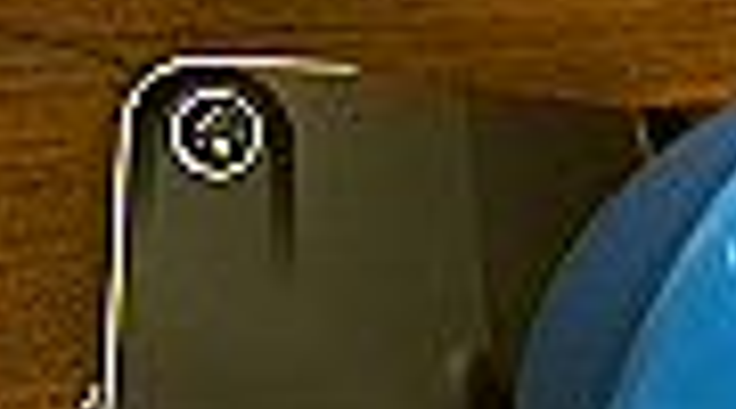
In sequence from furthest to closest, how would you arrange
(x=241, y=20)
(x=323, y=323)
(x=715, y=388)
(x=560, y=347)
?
(x=241, y=20), (x=323, y=323), (x=715, y=388), (x=560, y=347)

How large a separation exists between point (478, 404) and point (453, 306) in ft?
0.210

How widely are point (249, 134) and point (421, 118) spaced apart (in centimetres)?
16.7

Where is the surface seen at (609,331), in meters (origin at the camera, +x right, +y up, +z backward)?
(0.039, -0.021, -0.121)

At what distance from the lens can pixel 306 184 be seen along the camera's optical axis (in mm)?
503

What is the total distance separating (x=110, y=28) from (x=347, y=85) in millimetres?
190

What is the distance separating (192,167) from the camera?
1.589 feet

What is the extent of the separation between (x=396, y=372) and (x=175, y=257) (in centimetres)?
15.4

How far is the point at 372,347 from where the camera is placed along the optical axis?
0.473 meters

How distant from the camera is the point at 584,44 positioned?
830mm

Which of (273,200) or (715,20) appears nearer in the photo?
(273,200)

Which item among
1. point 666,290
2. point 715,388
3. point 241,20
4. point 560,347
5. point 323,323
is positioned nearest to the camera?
point 666,290

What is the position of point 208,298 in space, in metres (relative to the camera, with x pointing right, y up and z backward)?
(-0.096, -0.057, -0.455)

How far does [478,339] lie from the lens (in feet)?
1.601

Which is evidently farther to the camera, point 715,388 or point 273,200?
point 273,200

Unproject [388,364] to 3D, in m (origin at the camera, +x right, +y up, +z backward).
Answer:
(0.013, -0.100, -0.469)

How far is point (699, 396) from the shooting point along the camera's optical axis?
17.0 cm

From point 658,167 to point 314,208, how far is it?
0.368m

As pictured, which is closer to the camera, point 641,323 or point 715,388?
point 641,323

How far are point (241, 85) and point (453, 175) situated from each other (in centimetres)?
17.4

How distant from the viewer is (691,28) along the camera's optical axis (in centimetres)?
92.4

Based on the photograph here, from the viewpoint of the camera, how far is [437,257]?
1.692ft

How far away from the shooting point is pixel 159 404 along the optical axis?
0.429 m
